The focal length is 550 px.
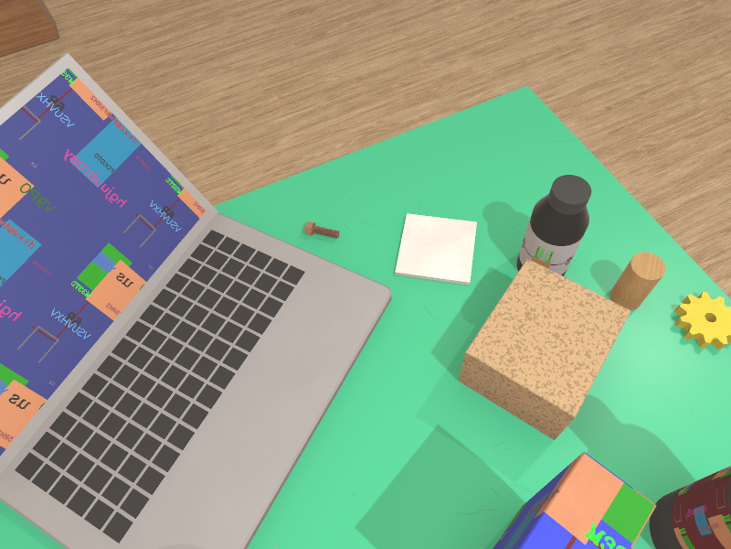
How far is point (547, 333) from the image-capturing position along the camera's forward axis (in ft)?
1.38

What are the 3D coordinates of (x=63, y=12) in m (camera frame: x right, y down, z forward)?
(-1.034, -0.896, 1.889)

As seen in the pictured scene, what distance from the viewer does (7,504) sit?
42.9 cm

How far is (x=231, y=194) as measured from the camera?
4.667 feet

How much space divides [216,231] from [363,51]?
131.1cm

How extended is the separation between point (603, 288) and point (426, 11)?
5.020ft

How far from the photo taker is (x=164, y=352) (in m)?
0.49

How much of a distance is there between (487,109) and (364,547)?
18.78 inches

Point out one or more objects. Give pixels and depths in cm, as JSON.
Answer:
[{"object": "bolt", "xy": [319, 230], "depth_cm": 55.1}, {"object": "gear", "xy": [699, 324], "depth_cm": 47.3}, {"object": "box", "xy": [543, 348], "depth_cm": 41.5}, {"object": "tile", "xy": [437, 249], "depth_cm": 53.7}]

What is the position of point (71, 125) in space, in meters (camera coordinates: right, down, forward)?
(-0.248, -0.125, 0.466)

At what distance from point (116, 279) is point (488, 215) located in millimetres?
361

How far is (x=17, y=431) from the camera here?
0.45 m

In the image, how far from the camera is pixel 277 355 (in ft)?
1.57

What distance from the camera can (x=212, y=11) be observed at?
72.54 inches

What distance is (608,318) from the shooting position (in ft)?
1.39

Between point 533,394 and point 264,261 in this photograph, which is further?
point 264,261

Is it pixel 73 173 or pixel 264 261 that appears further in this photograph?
pixel 264 261

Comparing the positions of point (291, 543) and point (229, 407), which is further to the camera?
point (229, 407)
